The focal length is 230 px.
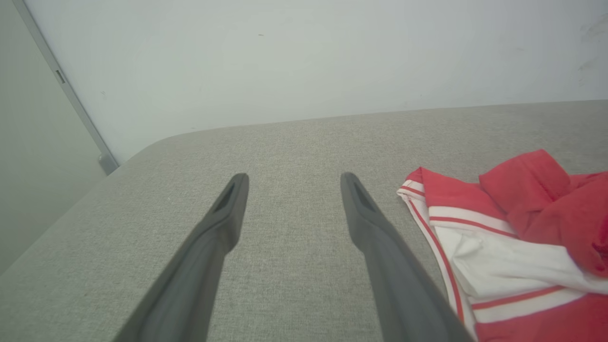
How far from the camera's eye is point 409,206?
0.757ft

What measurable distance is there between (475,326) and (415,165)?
183mm

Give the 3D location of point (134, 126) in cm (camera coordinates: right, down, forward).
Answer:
(-56.6, -12.4, 75.4)

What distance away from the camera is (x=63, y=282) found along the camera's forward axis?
0.720 feet

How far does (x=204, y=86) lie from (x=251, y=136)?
0.328 m

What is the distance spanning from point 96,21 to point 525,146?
96.4cm

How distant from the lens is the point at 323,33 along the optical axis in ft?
1.867

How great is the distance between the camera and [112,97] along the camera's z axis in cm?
70.1

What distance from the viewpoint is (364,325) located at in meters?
0.165

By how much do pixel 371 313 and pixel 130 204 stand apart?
324mm

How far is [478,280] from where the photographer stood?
16.4 centimetres

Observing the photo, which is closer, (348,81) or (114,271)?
(114,271)

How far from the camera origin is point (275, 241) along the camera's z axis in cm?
22.7

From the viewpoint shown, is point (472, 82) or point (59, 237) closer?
point (59, 237)

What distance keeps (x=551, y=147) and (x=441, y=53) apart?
0.390 metres

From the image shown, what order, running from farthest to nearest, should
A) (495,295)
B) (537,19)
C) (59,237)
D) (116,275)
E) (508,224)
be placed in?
(537,19) → (59,237) → (116,275) → (508,224) → (495,295)

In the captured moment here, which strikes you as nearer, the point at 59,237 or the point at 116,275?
the point at 116,275

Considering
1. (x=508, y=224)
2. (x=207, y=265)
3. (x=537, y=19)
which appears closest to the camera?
(x=207, y=265)

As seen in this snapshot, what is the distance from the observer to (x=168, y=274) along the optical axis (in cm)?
6.1

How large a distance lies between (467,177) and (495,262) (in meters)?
0.119

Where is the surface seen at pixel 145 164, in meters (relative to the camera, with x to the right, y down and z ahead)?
(-0.287, 0.002, 0.412)

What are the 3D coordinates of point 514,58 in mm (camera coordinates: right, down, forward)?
(543, -271, 572)

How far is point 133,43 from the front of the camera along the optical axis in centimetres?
60.8
